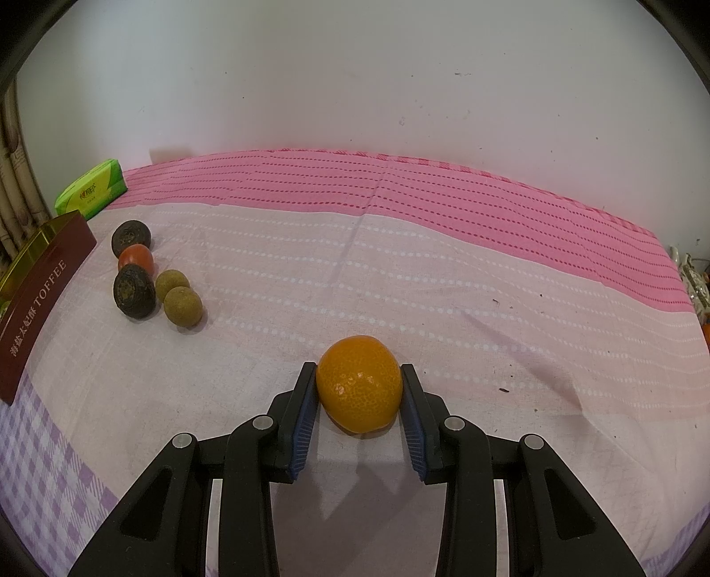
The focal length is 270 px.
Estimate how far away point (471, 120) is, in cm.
24.8
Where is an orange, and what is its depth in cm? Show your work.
Location: (358, 377)
Opposite edges: (319, 394), (400, 374)
Apparent size = √((400 - 319)² + (394 - 374)²) = 83 px
Actual size ≈ 3.3 cm
Depth = focal length · actual size / apparent size = 270 · 3.3 / 83 = 10.7 cm
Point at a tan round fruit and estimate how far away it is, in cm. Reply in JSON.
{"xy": [183, 305], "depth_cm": 13.0}
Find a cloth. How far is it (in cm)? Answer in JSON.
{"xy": [548, 317], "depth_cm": 15.2}
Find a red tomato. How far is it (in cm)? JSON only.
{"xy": [139, 255], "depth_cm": 15.4}
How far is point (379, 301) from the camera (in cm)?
15.8
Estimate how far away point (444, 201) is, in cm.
23.6
